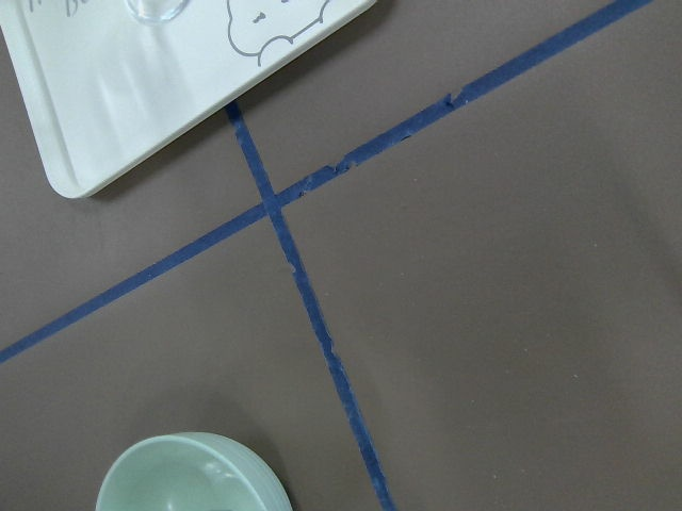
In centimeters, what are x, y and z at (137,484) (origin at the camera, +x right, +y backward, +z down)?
(-13.5, -32.6, 15.3)

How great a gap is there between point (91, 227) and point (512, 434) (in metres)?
0.338

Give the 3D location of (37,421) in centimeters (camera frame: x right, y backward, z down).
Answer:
(-25.5, -41.1, 14.0)

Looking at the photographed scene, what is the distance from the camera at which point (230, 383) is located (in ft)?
1.113

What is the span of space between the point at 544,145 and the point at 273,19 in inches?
7.60

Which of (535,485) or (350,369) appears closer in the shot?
(535,485)

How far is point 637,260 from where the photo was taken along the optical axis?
24.8 centimetres

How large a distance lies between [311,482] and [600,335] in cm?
19.5

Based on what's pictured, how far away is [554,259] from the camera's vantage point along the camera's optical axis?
0.862 feet

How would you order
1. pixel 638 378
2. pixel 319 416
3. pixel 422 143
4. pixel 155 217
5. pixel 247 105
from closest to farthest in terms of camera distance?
pixel 638 378, pixel 422 143, pixel 319 416, pixel 247 105, pixel 155 217

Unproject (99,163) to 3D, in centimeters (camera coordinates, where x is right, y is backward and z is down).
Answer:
(-19.0, -38.5, -7.1)

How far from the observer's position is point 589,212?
0.842 feet

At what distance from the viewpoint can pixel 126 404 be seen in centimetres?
37.4

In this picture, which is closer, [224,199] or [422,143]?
[422,143]

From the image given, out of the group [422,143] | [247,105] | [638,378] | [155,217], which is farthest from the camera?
[155,217]

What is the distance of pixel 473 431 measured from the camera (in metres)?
0.278

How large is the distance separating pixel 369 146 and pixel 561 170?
11.0cm

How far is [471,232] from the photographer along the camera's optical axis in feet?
0.916

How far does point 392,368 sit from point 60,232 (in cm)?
29.5

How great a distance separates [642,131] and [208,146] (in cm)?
26.6

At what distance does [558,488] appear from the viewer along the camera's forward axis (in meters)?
0.261

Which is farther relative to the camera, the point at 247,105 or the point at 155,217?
the point at 155,217

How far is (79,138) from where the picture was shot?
15.49 inches
